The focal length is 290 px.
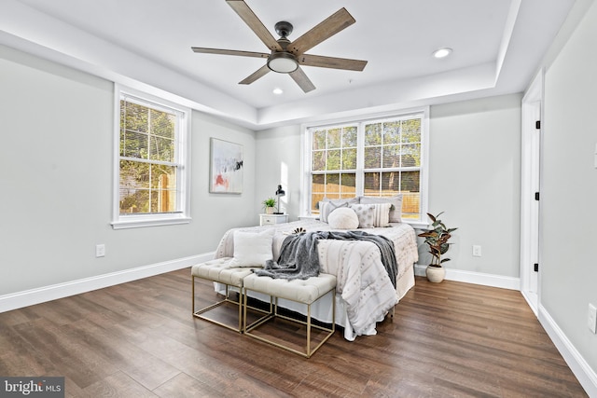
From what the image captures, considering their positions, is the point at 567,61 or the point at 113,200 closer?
the point at 567,61

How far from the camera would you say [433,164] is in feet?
13.0

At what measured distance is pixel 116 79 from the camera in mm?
3316

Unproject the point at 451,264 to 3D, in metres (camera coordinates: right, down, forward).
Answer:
(2.01, 0.86, 3.84)

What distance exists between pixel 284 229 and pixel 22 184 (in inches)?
98.8

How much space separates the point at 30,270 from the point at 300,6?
137 inches

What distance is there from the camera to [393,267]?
2.65m

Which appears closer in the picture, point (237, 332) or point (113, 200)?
point (237, 332)

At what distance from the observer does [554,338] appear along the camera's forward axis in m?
2.12

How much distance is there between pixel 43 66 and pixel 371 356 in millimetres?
3913

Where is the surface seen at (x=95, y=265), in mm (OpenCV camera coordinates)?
(-2288, 747, 3289)

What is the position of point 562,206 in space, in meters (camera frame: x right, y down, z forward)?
(1.89, 0.05, 2.09)

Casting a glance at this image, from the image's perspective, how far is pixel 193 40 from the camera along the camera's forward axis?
2996 millimetres

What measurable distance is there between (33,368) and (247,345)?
1285mm

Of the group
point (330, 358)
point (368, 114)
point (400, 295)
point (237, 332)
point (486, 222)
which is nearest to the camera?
point (330, 358)

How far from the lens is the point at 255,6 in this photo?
2438 millimetres

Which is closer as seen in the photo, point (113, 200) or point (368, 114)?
point (113, 200)

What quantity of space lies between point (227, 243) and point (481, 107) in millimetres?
3498

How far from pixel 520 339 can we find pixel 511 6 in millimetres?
2556

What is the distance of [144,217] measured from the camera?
386 cm

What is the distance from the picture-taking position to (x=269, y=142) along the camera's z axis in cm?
545

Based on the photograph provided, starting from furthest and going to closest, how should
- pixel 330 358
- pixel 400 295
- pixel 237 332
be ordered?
pixel 400 295
pixel 237 332
pixel 330 358

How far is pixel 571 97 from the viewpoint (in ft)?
6.42
